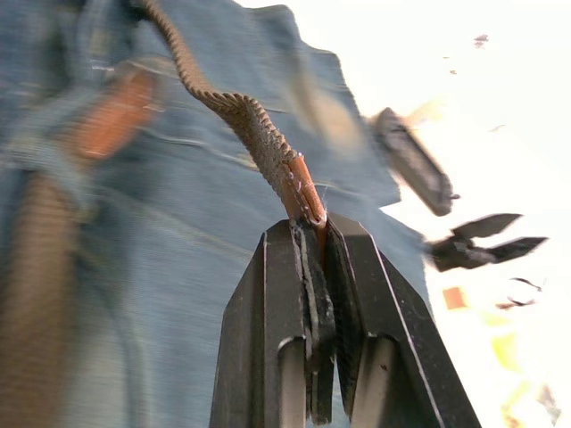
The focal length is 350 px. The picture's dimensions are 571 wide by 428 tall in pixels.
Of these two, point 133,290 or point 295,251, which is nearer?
point 295,251

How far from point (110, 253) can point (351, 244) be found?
0.454ft

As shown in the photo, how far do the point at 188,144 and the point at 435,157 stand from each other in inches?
21.37

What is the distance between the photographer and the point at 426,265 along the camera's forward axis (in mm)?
463

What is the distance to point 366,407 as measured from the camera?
0.062 metres

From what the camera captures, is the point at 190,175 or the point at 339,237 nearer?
the point at 339,237

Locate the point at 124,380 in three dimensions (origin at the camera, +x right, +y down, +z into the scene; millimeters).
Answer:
(-70, 75, 150)

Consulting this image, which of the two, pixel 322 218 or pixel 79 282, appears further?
pixel 79 282

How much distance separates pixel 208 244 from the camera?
0.209 meters

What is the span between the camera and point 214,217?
0.724ft

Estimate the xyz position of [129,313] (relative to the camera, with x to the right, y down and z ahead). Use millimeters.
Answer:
(-73, 49, 163)

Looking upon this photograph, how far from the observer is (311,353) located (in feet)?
0.202

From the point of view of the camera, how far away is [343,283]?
0.066 metres

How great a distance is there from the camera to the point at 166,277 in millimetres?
184

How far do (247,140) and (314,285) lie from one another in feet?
0.165

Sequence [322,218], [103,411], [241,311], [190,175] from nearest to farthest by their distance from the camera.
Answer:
[241,311], [322,218], [103,411], [190,175]

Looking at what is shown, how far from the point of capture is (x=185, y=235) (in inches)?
7.93

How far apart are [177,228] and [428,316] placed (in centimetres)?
16.4

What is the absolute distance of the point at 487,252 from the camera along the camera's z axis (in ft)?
1.539

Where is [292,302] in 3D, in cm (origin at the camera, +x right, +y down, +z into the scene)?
(0.1, 1.6, 6.0)

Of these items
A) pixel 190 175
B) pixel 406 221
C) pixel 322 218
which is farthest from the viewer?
pixel 406 221

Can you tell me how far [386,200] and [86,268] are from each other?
0.382 meters
